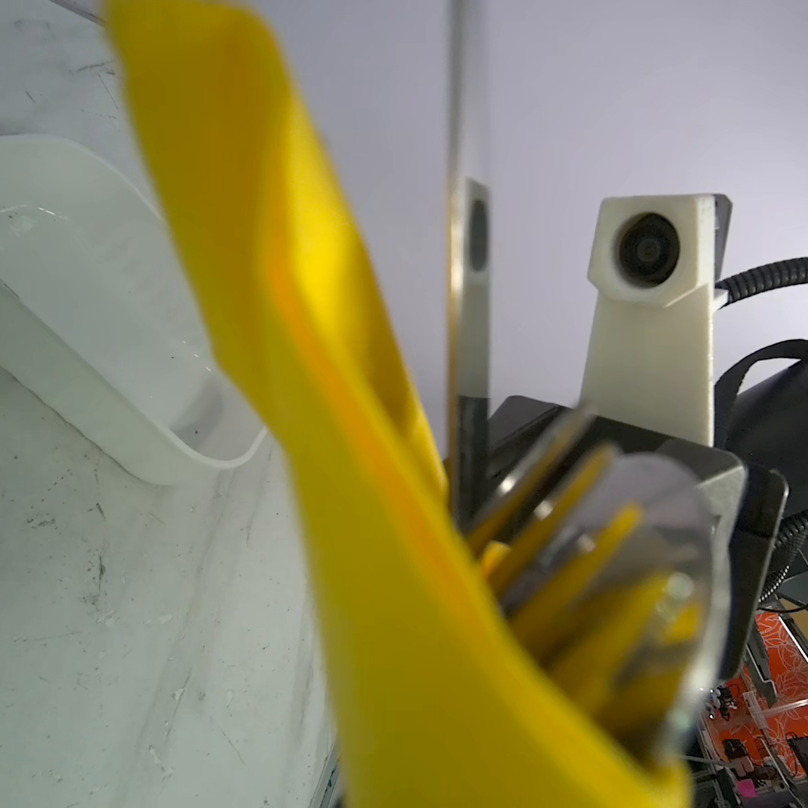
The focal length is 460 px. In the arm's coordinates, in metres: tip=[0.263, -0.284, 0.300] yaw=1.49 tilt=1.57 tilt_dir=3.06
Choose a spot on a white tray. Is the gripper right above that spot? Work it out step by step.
White tray: pixel (31, 245)
Spot straight below the gripper: left of the picture
Offset right in the picture ≈ -0.199 m (as if seen from straight overhead; perspective puts the point's pixel right of the landing spot)
Offset up in the picture ≈ 0.302 m
Picture right, in the arm's axes = (cos(yaw), sin(yaw)) = (cos(1.49), sin(1.49)) = (0.081, 0.997)
Picture up, in the arm's axes = (-sin(yaw), cos(yaw)) = (-0.997, 0.081)
Move = offset right × picture right + offset up × picture up = -0.199 × (0.081, 0.997) + 0.302 × (-0.997, 0.081) = (-0.317, -0.174) m
Target = tip + move = (0.263, -0.284) + (-0.317, -0.174) = (-0.054, -0.458) m
Length of the move = √((-0.317)² + (-0.174)²) = 0.362 m
Lined up (within 0.02 m)? 0.362 ≥ 0.02, so no
